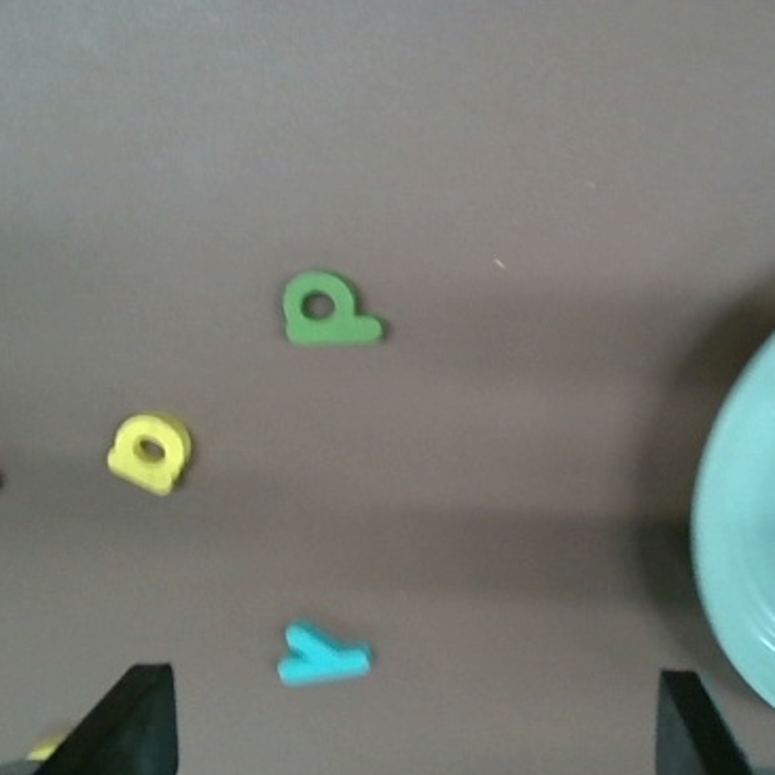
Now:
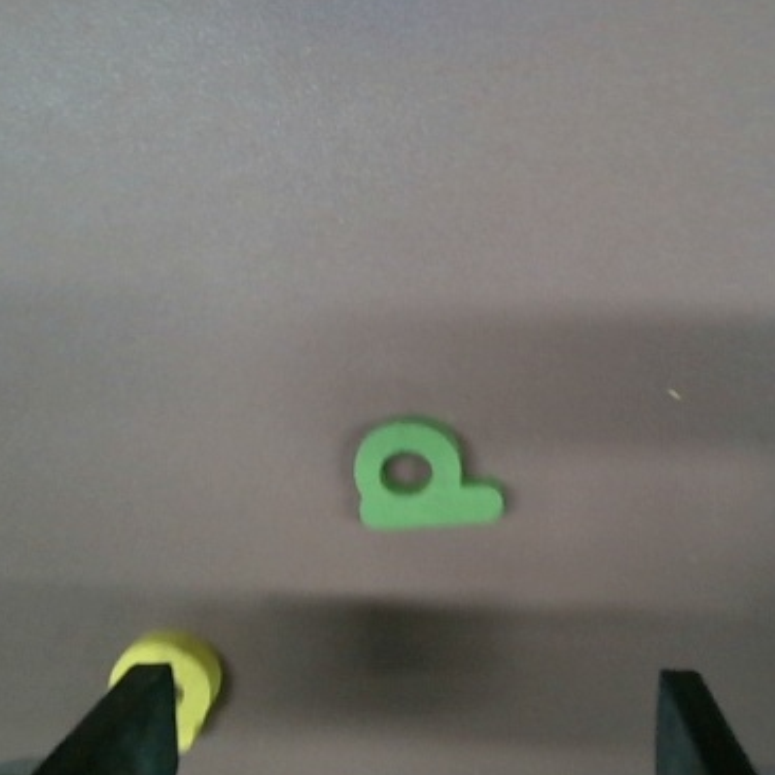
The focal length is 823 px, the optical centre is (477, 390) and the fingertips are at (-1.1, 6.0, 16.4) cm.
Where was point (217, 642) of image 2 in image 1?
[188, 420]
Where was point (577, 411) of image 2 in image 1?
[433, 271]
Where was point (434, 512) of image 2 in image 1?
[336, 334]
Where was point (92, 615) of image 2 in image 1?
[103, 398]
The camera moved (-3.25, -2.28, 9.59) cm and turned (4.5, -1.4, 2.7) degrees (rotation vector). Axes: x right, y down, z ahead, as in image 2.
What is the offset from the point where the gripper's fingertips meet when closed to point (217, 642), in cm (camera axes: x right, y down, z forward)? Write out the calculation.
Match in image 1: (188, 420)
Lens distortion: small
Corrected for the turn = (188, 420) rotated by (-4.5, 1.4, -2.7) degrees = (212, 498)
Shift in y = 498 - 642 = -144 px
Pixels from centre = 498 - 390 = 108 px
Depth = (focal length * move down - pixels from centre * move ahead) / shift = (823 * (-2.28) - 108 * 9.59) / (-144) = (-1876.44 - 1035.72) / (-144) = -2912.16 / (-144) = 20.2 cm
Right of the camera = (x - centre x) * depth / focal length = (217 - 477) * 20.2 / 823 = -6.4 cm
Down from the camera = (y - centre y) * depth / focal length = (642 - 390) * 20.2 / 823 = 6.2 cm
Offset = (right, down, depth) - fingertips = (-6.4, 6.2, 20.2) - (-1.1, 6.0, 16.4) = (-5.3, 0.2, 3.8) cm
Would closing now pinch that exact spot? no
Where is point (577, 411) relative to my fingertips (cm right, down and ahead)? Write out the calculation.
Match in image 1: (433, 271)
Lens distortion: small
Corrected for the turn = (433, 271) rotated by (-4.5, 1.4, -2.7) degrees = (449, 338)
Shift in x = 449 - 577 = -128 px
Pixels from centre = 449 - 477 = -28 px
Depth = (focal length * move right - pixels from centre * move ahead) / shift = (823 * (-3.25) - (-28) * 9.59) / (-128) = (-2674.75 - (-268.52)) / (-128) = -2406.23 / (-128) = 18.8 cm
Right of the camera = (x - centre x) * depth / focal length = (577 - 477) * 18.8 / 823 = 2.3 cm
Down from the camera = (y - centre y) * depth / focal length = (411 - 390) * 18.8 / 823 = 0.5 cm
Offset = (right, down, depth) - fingertips = (2.3, 0.5, 18.8) - (-1.1, 6.0, 16.4) = (3.4, -5.5, 2.4) cm
Would closing now pinch that exact spot? no
